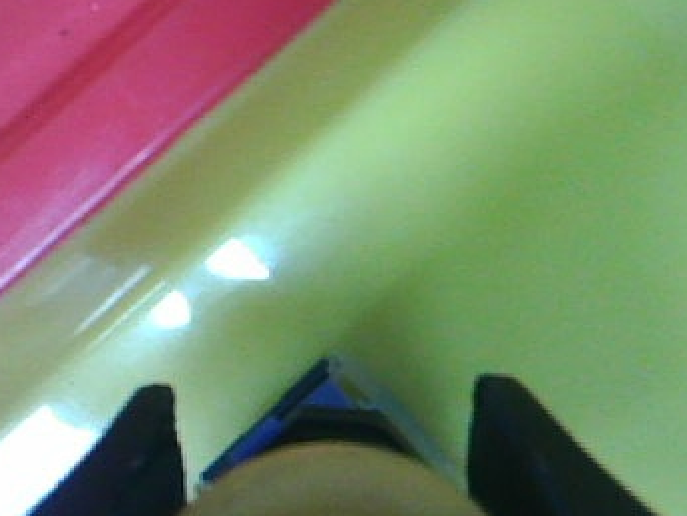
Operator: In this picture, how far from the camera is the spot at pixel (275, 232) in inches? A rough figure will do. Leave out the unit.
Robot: 6
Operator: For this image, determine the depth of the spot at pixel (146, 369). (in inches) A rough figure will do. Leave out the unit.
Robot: 6
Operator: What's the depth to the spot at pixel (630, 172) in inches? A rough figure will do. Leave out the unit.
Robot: 6
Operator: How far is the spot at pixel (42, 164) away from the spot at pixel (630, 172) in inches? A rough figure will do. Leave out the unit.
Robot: 4
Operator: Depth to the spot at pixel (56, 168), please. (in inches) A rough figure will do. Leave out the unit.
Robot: 5
